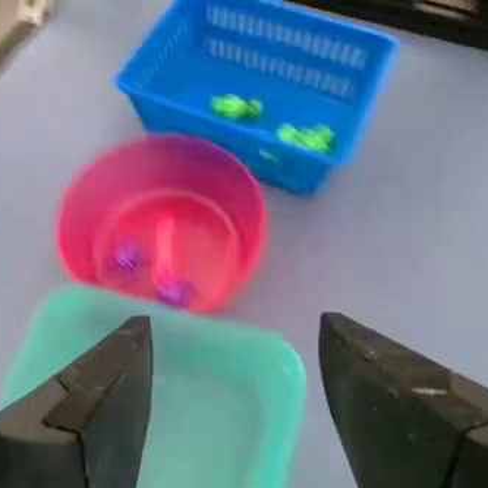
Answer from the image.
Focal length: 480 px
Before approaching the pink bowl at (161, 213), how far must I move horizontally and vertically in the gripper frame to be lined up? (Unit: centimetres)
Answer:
2.8 centimetres left, 2.6 centimetres down
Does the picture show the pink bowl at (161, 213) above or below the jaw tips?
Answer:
above
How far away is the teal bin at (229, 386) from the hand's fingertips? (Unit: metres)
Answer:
0.170 metres
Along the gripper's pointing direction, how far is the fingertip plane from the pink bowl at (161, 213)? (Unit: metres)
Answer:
0.215 metres
